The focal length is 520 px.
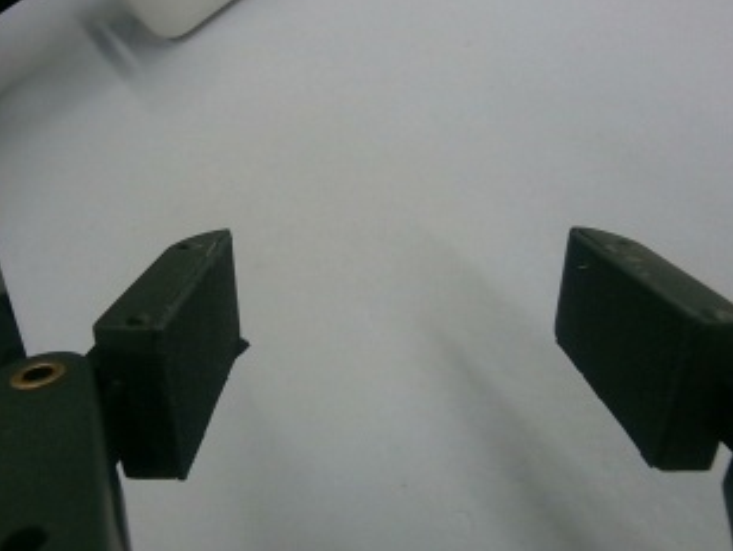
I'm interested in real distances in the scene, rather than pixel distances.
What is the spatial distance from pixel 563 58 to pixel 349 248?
0.402 feet

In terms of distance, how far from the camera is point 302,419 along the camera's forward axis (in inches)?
6.56

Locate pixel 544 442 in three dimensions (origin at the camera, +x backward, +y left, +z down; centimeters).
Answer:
(-14.0, -4.9, 4.6)

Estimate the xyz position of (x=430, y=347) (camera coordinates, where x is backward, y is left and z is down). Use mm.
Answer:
(-166, -21, 23)

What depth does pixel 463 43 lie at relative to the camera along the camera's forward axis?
0.244 meters

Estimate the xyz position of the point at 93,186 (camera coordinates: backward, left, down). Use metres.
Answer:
(-0.279, 0.149, -0.049)

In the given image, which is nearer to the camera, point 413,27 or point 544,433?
point 544,433

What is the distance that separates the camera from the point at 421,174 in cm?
20.8

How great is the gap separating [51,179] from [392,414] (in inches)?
10.10

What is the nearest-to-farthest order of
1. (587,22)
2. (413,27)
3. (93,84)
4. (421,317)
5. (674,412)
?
(674,412), (421,317), (587,22), (413,27), (93,84)

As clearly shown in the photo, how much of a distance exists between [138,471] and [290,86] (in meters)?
0.231

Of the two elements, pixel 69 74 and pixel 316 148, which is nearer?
pixel 316 148

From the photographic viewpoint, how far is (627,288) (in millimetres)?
86

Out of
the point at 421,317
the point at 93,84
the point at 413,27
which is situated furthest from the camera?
the point at 93,84

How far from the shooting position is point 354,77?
25.6 cm

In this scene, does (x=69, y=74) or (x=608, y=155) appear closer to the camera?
(x=608, y=155)

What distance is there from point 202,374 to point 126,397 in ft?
0.050

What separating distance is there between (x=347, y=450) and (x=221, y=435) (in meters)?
0.046

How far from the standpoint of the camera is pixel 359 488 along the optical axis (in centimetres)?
14.9

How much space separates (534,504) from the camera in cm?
13.3

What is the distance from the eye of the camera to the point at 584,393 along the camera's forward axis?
144 millimetres

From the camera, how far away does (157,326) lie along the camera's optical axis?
0.071m

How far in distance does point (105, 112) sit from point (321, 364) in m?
0.242
